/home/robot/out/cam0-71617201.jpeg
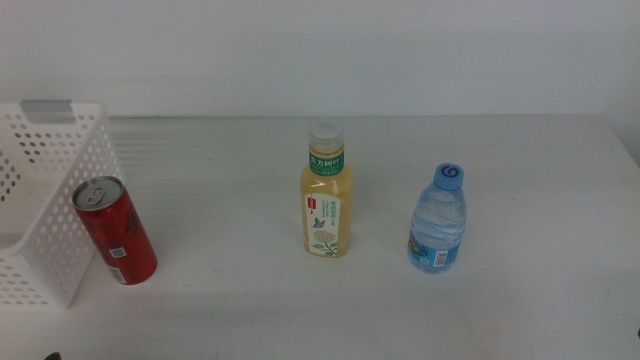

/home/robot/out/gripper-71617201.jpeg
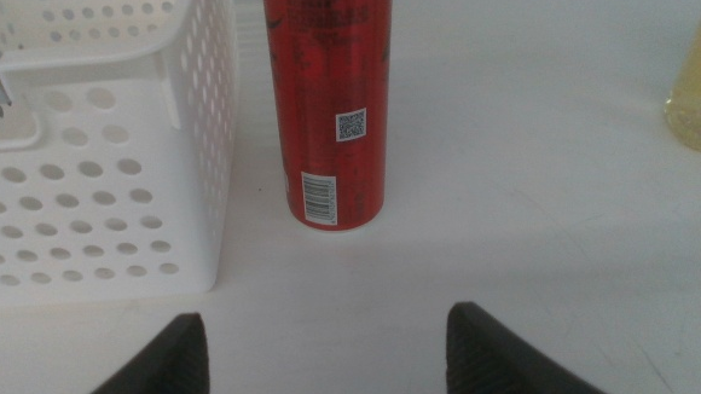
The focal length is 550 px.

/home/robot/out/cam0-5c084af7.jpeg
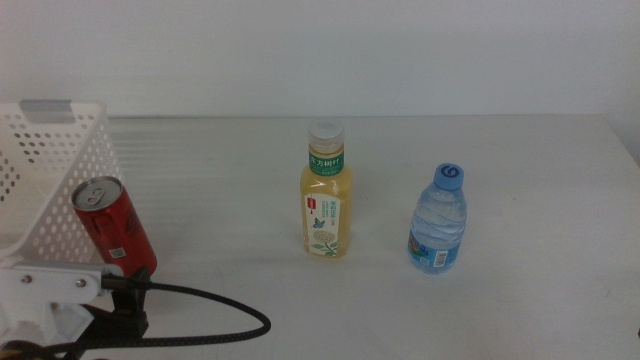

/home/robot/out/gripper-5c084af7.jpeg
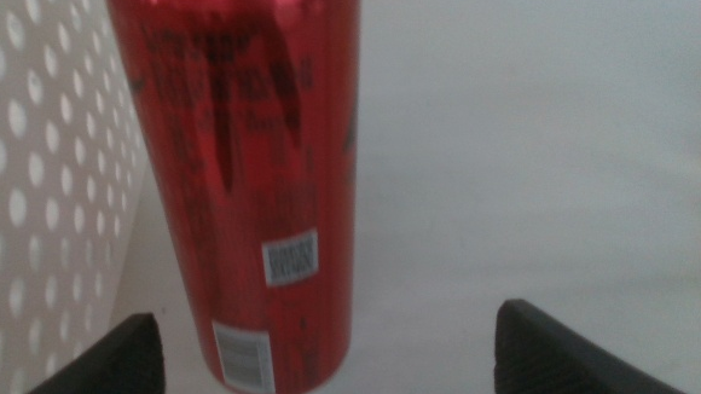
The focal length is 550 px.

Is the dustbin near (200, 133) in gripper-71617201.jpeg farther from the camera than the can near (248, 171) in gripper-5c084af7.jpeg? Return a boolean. True
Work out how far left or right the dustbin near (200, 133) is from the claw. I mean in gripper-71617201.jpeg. 0.054 m to the left
